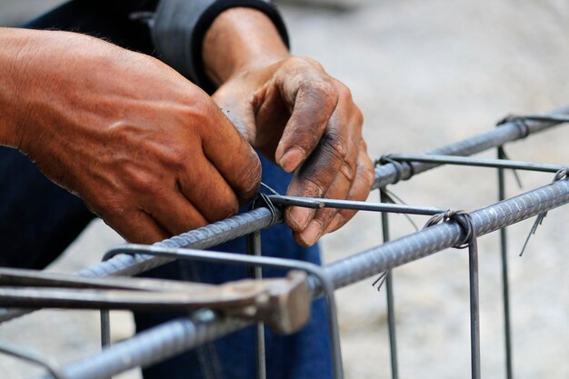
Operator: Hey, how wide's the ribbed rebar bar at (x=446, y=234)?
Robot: Approx. 1.5 cm
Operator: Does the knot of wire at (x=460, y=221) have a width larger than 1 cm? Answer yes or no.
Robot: Yes
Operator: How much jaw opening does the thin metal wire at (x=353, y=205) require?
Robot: Approx. 0.6 cm
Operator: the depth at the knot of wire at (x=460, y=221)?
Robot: Approx. 91.7 cm
